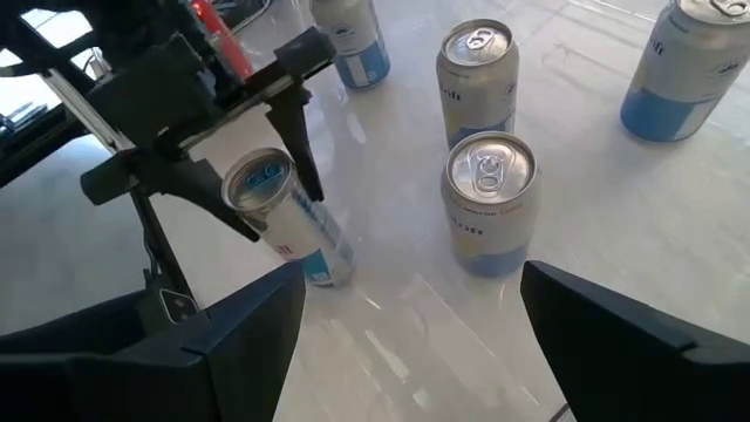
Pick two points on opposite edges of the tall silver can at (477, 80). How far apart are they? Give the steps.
Physical size ~ 6.1 cm
Endpoints: (440, 87), (517, 74)
Size in the image = sqrt((517 - 440)**2 + (87 - 74)**2) = 78 px
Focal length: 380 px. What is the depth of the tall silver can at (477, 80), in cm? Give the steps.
Depth = focal length * physical size / size in the image = 380 * 6.1 / 78 = 29.7 cm
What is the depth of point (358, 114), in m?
0.463
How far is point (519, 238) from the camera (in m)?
0.264
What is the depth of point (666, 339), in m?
0.062
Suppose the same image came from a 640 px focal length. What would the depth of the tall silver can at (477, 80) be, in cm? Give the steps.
Depth = focal length * physical size / size in the image = 640 * 6.1 / 78 = 50.1 cm
